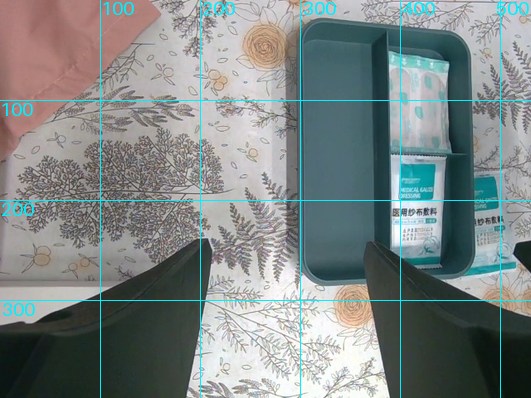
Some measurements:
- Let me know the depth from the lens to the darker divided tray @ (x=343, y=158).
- approximately 12.4 in
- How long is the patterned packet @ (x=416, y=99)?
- approximately 3.5 in
